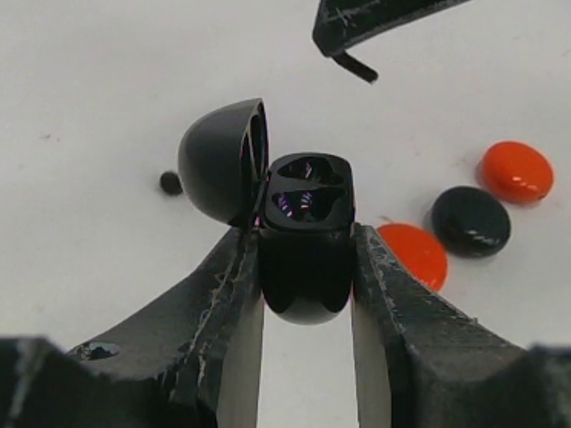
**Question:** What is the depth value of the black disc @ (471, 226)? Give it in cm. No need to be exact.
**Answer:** Roughly 35 cm.

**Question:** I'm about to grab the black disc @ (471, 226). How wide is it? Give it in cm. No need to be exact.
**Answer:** Maybe 5 cm.

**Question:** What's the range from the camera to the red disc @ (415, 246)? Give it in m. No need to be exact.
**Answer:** Around 0.33 m.

